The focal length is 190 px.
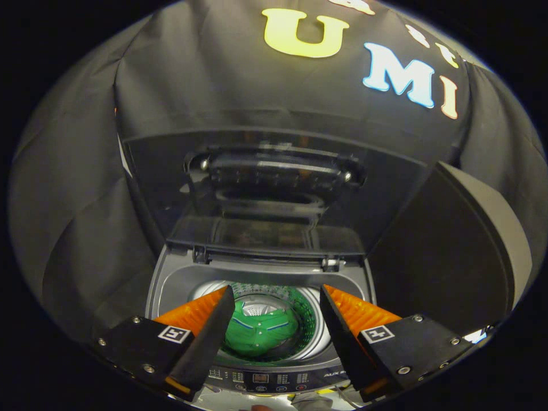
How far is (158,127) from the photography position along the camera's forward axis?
46.7cm

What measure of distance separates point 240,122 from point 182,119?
0.631ft

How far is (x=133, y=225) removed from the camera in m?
0.548

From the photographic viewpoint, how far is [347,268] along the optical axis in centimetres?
31.2

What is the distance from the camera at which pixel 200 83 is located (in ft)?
1.398

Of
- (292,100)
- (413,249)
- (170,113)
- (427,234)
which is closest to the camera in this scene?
(427,234)

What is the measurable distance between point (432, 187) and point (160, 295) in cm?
51.2

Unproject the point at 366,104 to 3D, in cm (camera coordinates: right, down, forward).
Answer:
(33.5, -43.8, 53.4)

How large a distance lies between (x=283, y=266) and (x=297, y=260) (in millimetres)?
28

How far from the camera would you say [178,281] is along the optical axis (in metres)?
0.287

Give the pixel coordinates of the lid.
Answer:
(277,189)

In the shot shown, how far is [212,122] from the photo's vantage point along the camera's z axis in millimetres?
533

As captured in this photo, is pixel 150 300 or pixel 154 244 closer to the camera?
pixel 150 300

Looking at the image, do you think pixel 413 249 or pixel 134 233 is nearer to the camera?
pixel 413 249

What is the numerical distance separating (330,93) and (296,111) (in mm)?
149

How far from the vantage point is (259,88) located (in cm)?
48.9

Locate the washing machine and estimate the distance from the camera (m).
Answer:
[168,286], 0.269 m

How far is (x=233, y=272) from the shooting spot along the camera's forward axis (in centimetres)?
29.9

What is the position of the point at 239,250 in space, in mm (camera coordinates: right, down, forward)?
(-60, 88, 307)
